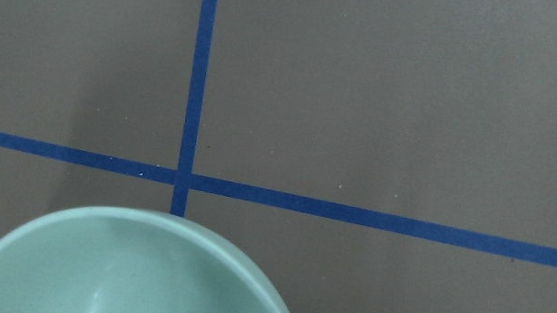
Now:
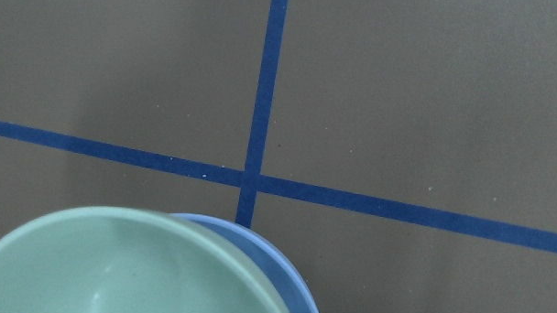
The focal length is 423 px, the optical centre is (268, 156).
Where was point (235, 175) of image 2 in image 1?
[169, 173]
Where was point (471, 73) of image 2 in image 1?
[376, 82]
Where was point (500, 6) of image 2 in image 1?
[402, 21]
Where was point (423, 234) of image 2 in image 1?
[335, 227]
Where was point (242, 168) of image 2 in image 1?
[175, 167]
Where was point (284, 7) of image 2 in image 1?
[212, 19]
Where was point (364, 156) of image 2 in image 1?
[283, 156]
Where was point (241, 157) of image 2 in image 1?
[174, 157]
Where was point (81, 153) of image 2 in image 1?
[30, 153]
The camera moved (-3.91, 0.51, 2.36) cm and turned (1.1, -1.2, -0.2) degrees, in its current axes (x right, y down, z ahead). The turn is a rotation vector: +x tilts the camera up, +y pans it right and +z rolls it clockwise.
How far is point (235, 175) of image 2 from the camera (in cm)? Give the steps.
In image 1: (169, 173)
Lens distortion: small
Corrected for the turn = (169, 173) rotated by (-1.1, 1.2, 0.2) degrees = (178, 181)
Disparity in x = 178 - 235 = -57 px
Pixels from centre = 178 - 268 = -90 px
Depth = (focal length * move right - pixels from centre * move ahead) / disparity = (423 * (-3.91) - (-90) * 2.36) / (-57) = (-1653.93 - (-212.4)) / (-57) = -1441.53 / (-57) = 25.3 cm
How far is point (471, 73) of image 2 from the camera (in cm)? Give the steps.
In image 1: (376, 82)
Lens distortion: small
Corrected for the turn = (376, 82) rotated by (-1.1, 1.2, 0.2) degrees = (385, 90)
Disparity in x = 385 - 471 = -86 px
Pixels from centre = 385 - 268 = 117 px
Depth = (focal length * move right - pixels from centre * move ahead) / disparity = (423 * (-3.91) - 117 * 2.36) / (-86) = (-1653.93 - 276.12) / (-86) = -1930.05 / (-86) = 22.4 cm
